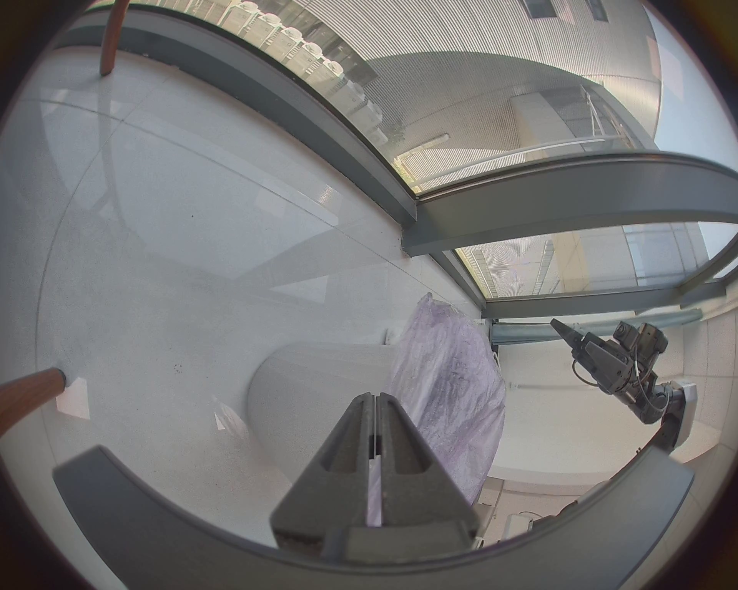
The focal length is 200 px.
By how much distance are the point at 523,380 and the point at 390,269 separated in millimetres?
2654

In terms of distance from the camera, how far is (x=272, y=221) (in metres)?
0.28

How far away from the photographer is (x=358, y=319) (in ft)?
1.37

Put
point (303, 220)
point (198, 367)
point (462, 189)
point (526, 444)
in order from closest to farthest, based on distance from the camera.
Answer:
1. point (198, 367)
2. point (303, 220)
3. point (462, 189)
4. point (526, 444)

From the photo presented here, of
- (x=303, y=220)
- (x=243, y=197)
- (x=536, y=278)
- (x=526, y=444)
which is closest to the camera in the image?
(x=243, y=197)

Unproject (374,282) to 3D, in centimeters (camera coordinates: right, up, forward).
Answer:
(1.2, 3.3, 47.1)

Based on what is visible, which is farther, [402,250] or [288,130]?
[402,250]

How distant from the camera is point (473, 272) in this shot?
44.18 inches

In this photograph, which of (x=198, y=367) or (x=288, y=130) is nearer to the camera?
(x=198, y=367)

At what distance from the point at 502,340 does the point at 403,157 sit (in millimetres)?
2411

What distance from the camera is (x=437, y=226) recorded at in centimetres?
50.3

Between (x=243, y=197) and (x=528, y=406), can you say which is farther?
(x=528, y=406)

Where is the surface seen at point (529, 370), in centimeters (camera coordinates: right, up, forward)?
(200.1, -92.2, 200.4)

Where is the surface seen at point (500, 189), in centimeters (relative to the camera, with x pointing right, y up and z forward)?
(32.4, 26.6, 40.7)

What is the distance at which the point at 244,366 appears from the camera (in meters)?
0.23

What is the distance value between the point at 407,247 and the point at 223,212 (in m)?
0.46

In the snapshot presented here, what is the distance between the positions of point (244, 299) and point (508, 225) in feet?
1.74

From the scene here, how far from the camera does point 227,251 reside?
0.23 meters

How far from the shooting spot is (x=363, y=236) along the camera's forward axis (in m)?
0.45

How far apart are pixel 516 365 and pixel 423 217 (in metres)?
2.58

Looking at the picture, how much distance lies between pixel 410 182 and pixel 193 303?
56.6 centimetres

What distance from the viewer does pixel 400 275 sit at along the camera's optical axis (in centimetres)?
56.5

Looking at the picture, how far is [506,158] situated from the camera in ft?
1.21
